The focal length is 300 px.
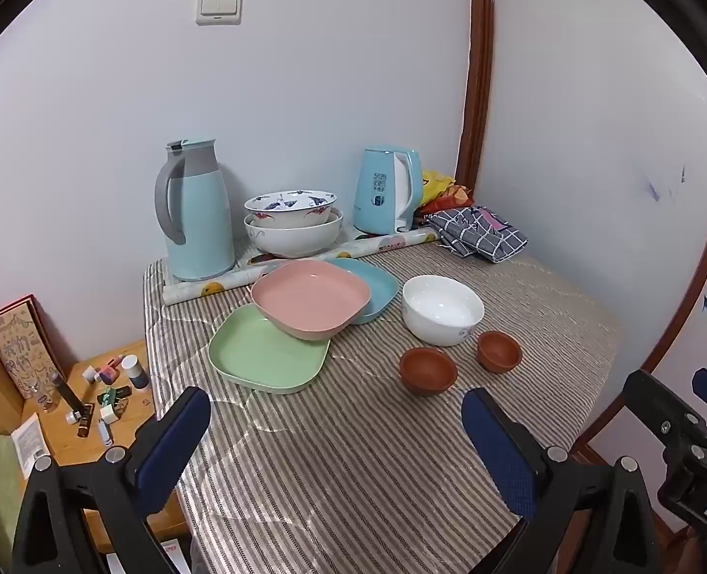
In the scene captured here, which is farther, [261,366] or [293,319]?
[293,319]

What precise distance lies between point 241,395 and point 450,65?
101.2cm

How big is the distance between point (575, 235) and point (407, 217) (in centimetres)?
54.4

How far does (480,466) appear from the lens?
0.855ft

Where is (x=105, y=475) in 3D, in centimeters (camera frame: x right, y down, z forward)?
(-6.3, 4.8, 4.5)

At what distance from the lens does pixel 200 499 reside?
0.20m

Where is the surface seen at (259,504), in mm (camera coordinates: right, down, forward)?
(-83, 196, 211)

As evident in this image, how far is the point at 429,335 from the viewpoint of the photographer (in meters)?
0.38

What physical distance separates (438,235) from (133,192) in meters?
0.68

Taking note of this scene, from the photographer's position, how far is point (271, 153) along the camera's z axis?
58.3cm

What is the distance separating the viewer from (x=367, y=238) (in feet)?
2.09

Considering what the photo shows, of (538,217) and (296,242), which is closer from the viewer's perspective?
(296,242)

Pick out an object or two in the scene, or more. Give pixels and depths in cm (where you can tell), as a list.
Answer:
- blue plate (374,282)
- pink plate (311,297): 42.5 cm
- light blue thermos jug (199,218): 43.3 cm
- blue kettle (388,191): 64.3 cm
- rolled sheet (246,277)
- white bowl (442,309): 44.9 cm

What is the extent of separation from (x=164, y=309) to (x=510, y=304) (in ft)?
2.02

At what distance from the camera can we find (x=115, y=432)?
0.36 meters

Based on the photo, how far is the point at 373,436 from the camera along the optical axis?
28.8cm

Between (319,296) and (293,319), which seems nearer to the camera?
(293,319)

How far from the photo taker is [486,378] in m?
0.37
